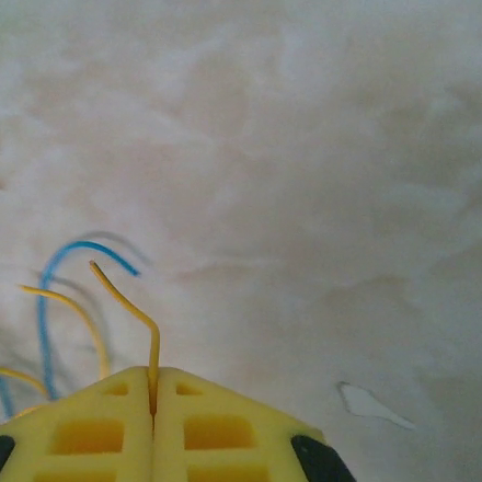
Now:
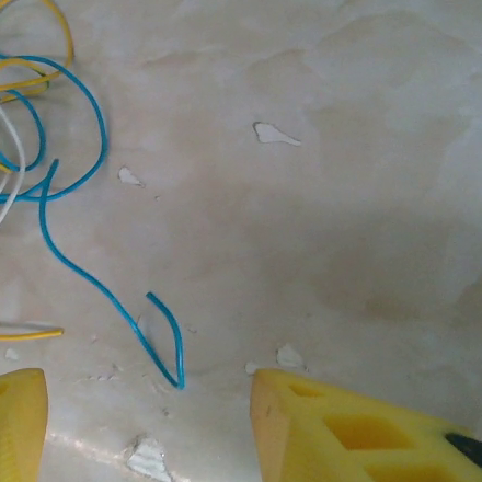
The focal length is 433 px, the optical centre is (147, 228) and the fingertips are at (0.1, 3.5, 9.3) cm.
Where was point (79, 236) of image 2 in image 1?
out of view
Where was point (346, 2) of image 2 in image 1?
[470, 206]
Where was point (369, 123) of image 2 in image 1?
out of view
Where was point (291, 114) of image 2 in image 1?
[397, 379]
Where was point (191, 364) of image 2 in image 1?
out of view
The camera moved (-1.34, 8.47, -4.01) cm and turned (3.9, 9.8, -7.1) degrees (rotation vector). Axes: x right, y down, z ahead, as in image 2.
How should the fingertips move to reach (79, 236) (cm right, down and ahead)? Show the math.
Match in image 1: out of view, so can't triangulate
Estimated depth ≈ 16.2 cm
Right of the camera = (x - centre x) * depth / focal length = (79 - 147) * 16.2 / 433 = -2.5 cm
Down from the camera = (y - centre y) * depth / focal length = (236 - 228) * 16.2 / 433 = 0.3 cm
From the fingertips = (right, down, depth) - fingertips = (-2.5, 0.3, 16.2) - (0.1, 3.5, 9.3) = (-2.6, -3.2, 6.9) cm
Between the fingers? no
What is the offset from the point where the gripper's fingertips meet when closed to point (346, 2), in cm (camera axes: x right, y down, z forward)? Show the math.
Match in image 1: (470, 206)
Lens distortion: small
Without the rotation = (470, 206) rotated by (-3.9, -9.8, 7.1) degrees = (366, 268)
Shift in y = 268 - 2 = 266 px
Pixels from centre = 268 - 228 = 40 px
Depth = (focal length * move down - pixels from centre * move ahead) / shift = (433 * 8.47 - 40 * (-4.01)) / 266 = (3667.51 - (-160.4)) / 266 = 3827.91 / 266 = 14.4 cm
Right of the camera = (x - centre x) * depth / focal length = (346 - 147) * 14.4 / 433 = 6.6 cm
Down from the camera = (y - centre y) * depth / focal length = (2 - 228) * 14.4 / 433 = -7.5 cm
From the fingertips = (right, down, depth) - fingertips = (6.6, -7.5, 14.4) - (0.1, 3.5, 9.3) = (6.5, -11.0, 5.1) cm
Between the fingers? no
